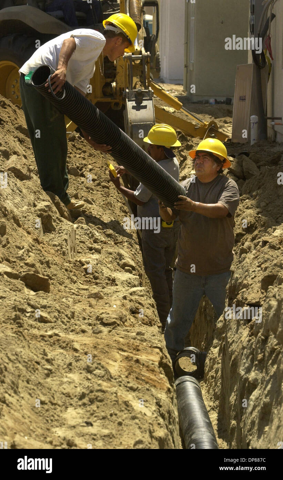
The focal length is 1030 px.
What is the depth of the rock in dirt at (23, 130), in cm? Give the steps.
Opposite edges: (15, 126), (29, 135)
Real span ≈ 21.5 cm
Apparent span = √((29 − 15)² + (135 − 126)²) = 17 px
Distance from the camera = focal length × real span / apparent span = 1030 × 21.5 / 17 = 1302.6 cm
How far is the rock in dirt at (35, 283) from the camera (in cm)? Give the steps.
Opposite edges: (19, 277), (50, 287)
Real span ≈ 21.7 cm
Apparent span = √((50 − 19)² + (287 − 277)²) = 33 px
Distance from the camera = focal length × real span / apparent span = 1030 × 21.7 / 33 = 677.3 cm
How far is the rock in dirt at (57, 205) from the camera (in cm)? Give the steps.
Opposite edges: (45, 192), (72, 222)
Real span ≈ 39.6 cm
Apparent span = √((72 − 45)² + (222 − 192)²) = 40 px
Distance from the camera = focal length × real span / apparent span = 1030 × 39.6 / 40 = 1019.7 cm
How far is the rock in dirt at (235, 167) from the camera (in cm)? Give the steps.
Opposite edges: (236, 156), (239, 179)
Real span ≈ 35.2 cm
Apparent span = √((239 − 236)² + (179 − 156)²) = 23 px
Distance from the camera = focal length × real span / apparent span = 1030 × 35.2 / 23 = 1576.3 cm
